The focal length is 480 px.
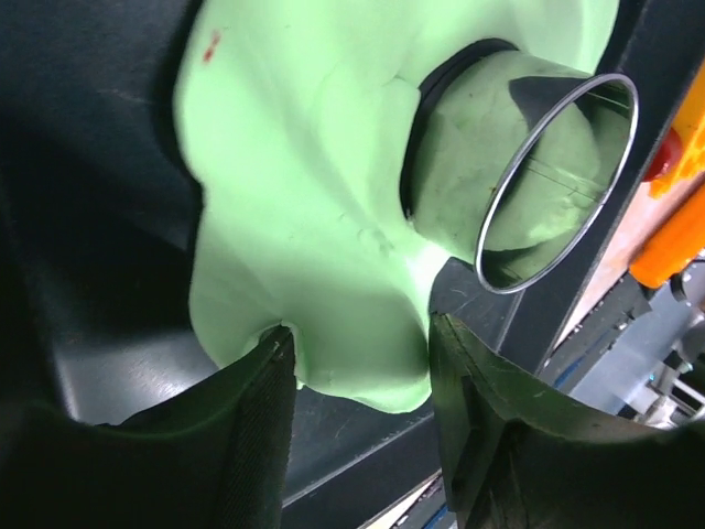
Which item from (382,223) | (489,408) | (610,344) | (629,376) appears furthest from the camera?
(629,376)

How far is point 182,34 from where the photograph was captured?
3.44 inches

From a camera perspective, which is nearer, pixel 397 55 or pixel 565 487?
pixel 565 487

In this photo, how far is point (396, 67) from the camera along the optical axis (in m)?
0.12

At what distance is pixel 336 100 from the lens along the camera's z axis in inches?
4.28

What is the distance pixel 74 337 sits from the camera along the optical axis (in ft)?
0.35

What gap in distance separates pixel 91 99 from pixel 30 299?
4.2 cm

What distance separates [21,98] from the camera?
0.08 metres

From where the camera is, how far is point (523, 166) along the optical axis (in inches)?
6.68

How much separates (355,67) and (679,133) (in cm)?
18.8

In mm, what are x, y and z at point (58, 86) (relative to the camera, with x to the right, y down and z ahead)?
(-49, -30, 81)

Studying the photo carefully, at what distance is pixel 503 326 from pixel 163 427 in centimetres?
23.0

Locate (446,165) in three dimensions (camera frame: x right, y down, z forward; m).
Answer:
(0.026, -0.027, 0.128)

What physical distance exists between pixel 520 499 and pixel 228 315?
0.281 feet

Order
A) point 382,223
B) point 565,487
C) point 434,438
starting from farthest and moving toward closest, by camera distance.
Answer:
point 434,438 > point 382,223 > point 565,487

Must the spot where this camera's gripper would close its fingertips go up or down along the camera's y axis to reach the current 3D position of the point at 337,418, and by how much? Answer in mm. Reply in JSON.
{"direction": "down", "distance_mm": 46}

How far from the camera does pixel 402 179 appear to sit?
139 millimetres

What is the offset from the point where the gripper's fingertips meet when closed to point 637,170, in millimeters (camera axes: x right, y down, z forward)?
(117, -60, 51)

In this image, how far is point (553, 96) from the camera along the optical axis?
0.12 metres

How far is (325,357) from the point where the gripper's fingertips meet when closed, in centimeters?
1.9

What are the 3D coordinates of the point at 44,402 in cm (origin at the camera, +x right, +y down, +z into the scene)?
(-7.1, 3.2, 11.1)

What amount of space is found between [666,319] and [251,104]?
0.65 metres

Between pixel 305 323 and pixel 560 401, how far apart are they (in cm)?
7.2

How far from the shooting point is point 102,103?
3.38 inches

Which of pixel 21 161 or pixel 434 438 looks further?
pixel 434 438

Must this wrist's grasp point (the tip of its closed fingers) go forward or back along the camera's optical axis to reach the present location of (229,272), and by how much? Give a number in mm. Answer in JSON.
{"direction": "back", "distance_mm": 30}

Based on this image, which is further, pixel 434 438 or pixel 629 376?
pixel 629 376
